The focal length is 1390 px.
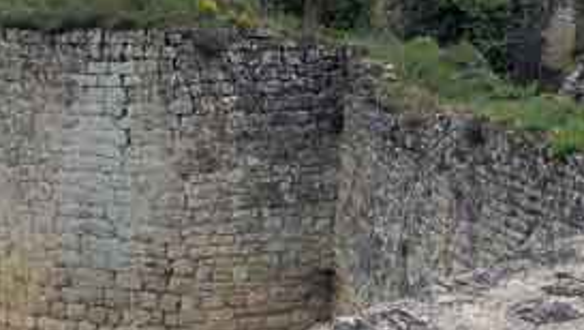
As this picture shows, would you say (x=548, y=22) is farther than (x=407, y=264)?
Yes

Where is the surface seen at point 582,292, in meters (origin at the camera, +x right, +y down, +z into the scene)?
(0.78, 0.34, 3.72)

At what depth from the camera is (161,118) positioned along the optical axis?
9.27 metres

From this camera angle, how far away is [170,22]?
9223 millimetres

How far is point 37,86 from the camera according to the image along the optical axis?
9576mm

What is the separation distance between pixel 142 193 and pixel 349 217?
4.64 feet

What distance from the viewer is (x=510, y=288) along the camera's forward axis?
149 inches

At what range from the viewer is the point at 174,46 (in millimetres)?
9194

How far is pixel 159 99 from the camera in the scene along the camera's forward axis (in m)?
9.27

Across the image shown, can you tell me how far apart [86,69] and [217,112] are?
35.7 inches

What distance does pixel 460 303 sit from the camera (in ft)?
12.0

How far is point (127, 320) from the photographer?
31.7 ft

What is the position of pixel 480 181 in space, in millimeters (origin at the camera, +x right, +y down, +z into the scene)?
(1093, 94, 8021)

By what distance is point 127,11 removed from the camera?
9.29 m

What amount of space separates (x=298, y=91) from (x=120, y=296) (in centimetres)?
186

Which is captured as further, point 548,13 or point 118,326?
point 548,13

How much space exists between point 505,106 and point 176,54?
89.7 inches

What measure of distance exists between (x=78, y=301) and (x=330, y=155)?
2016 millimetres

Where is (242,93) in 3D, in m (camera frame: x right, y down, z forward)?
(-0.33, -0.48, 9.37)

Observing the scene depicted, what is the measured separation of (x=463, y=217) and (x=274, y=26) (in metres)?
2.20
